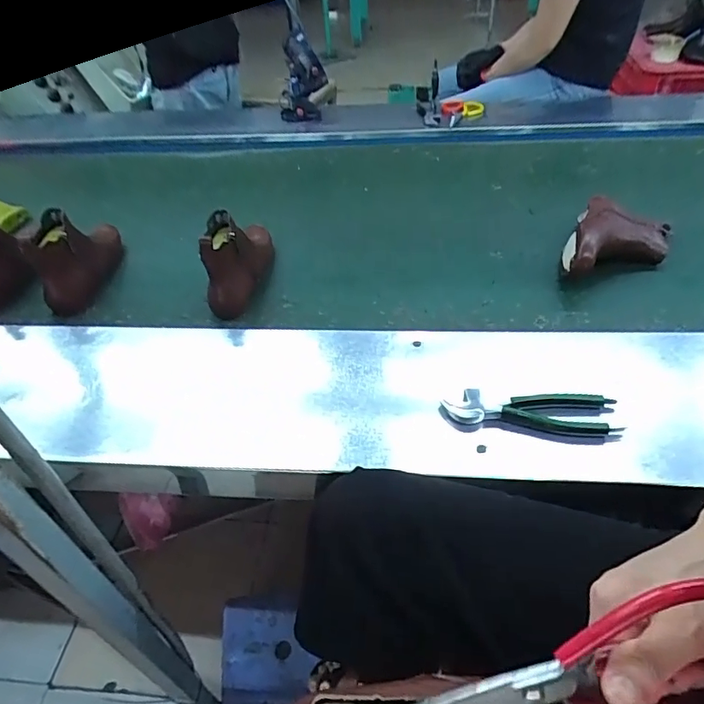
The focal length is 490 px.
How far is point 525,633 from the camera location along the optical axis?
44.5 centimetres

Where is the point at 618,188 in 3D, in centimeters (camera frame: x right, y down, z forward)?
(59.4, -36.5, 109.2)

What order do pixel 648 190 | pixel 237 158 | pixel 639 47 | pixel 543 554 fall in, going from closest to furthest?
1. pixel 543 554
2. pixel 648 190
3. pixel 237 158
4. pixel 639 47

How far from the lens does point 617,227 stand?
786 millimetres

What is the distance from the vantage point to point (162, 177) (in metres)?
1.22

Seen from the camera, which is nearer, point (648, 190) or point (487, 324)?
point (487, 324)

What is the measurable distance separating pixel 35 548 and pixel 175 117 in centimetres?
150.8

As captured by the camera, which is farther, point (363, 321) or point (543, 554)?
point (363, 321)

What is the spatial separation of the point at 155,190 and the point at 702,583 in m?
1.26

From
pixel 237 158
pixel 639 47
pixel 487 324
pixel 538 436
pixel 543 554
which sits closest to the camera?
pixel 543 554

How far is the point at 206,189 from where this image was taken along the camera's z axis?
122.0 cm

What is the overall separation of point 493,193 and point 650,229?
351 mm

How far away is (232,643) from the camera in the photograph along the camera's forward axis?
2.940ft

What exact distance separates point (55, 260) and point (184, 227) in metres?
0.44

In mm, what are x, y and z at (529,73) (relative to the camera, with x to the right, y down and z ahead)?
(486, -762, 1339)

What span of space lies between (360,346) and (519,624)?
36.7cm

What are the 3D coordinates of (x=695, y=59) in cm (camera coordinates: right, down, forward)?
(133.7, -114.1, 190.3)

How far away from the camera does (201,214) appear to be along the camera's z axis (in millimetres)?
1192

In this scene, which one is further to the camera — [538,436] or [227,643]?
[227,643]

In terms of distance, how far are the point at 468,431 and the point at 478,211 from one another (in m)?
0.61

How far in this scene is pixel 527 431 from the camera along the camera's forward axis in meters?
0.55

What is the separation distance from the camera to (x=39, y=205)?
3.771 feet

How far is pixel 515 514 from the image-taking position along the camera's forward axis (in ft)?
1.61
